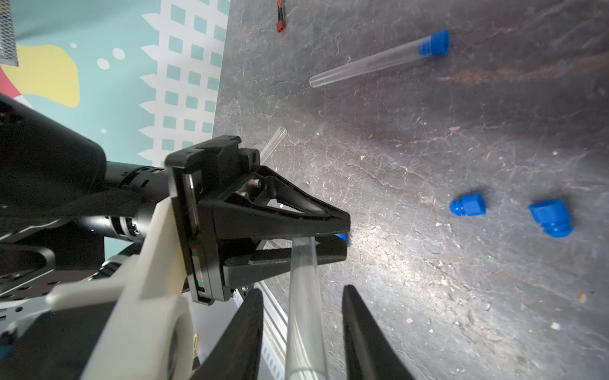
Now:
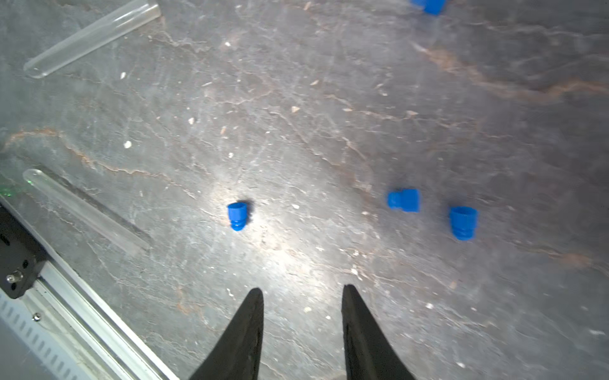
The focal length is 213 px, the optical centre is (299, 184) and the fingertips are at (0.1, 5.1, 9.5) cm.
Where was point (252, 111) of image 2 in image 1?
[337, 167]
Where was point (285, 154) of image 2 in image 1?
[363, 190]
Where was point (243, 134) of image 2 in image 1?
[335, 183]
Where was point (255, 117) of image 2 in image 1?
[339, 170]
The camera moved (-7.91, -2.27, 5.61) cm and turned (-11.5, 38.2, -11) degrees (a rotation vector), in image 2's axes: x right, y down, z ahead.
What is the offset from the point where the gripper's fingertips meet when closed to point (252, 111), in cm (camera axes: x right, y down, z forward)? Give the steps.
In image 1: (337, 167)
Lens distortion: small
With the camera's turn undone = (337, 167) rotated by (11.5, -38.2, 11) degrees = (192, 110)
Parallax in x = 192 - 252 = -60 px
Pixels from centre = 192 - 299 = -107 px
Depth = (focal length × move right - pixels from centre × move ahead) / parallax = (213 × (-7.91) - (-107) × 5.61) / (-60) = (-1684.83 - (-600.27)) / (-60) = -1084.56 / (-60) = 18.1 cm
Right of the camera ≈ -4.0 cm
Down from the camera ≈ -5.7 cm
From the fingertips = (right, down, depth) - fingertips = (-4.0, -5.7, 18.1) - (0.1, 5.1, 9.5) = (-4.1, -10.8, 8.6) cm
Between the fingers? no
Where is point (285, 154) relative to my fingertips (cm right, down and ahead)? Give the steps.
In image 1: (363, 190)
Lens distortion: small
With the camera's turn undone = (363, 190) rotated by (11.5, -38.2, 11) degrees = (218, 143)
Parallax in x = 218 - 285 = -67 px
Pixels from centre = 218 - 299 = -81 px
Depth = (focal length × move right - pixels from centre × move ahead) / parallax = (213 × (-7.91) - (-81) × 5.61) / (-67) = (-1684.83 - (-454.41)) / (-67) = -1230.42 / (-67) = 18.4 cm
Right of the camera ≈ -1.2 cm
Down from the camera ≈ -2.4 cm
From the fingertips = (right, down, depth) - fingertips = (-1.2, -2.4, 18.4) - (0.1, 5.1, 9.5) = (-1.3, -7.5, 8.9) cm
Between the fingers? no
